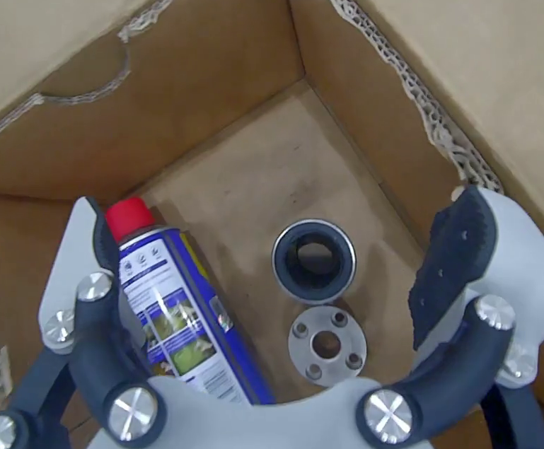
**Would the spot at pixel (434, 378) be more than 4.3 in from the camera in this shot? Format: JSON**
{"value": false}

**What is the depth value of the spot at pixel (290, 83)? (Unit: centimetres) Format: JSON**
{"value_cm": 27.6}

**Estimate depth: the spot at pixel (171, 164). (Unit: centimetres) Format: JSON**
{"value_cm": 30.1}

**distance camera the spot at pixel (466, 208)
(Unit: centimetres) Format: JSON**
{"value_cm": 9.0}

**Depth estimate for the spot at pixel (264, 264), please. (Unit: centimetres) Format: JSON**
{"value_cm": 28.2}

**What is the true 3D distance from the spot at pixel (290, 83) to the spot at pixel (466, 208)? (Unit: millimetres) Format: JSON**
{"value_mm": 223}

